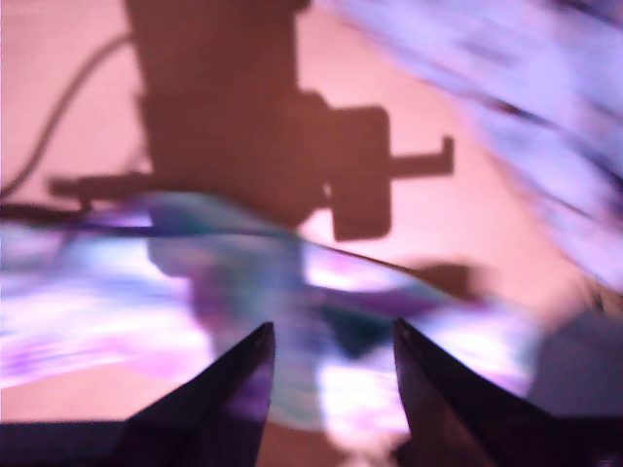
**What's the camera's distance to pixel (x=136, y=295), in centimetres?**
22.1

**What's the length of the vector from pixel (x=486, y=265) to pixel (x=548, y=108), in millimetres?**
87

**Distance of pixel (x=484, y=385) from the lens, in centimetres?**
9.0

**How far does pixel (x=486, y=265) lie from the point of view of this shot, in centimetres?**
24.6

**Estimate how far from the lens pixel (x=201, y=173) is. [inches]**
8.8

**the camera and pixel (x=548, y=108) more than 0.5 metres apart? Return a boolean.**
False

